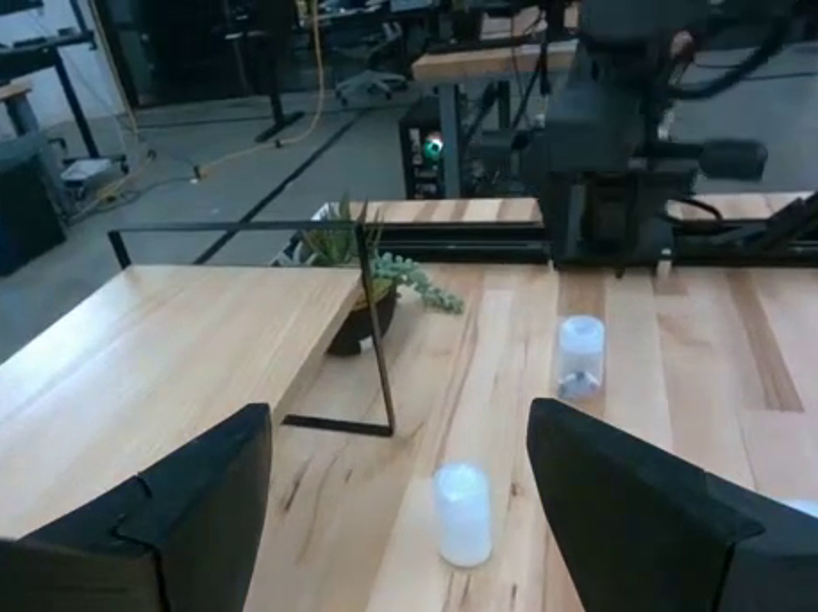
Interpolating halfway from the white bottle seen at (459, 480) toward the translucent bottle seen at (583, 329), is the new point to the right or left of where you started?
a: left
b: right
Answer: b
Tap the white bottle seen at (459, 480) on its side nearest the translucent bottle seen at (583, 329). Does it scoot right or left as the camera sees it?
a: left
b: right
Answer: a
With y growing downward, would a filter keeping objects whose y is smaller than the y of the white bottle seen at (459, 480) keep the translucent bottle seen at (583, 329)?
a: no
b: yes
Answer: b
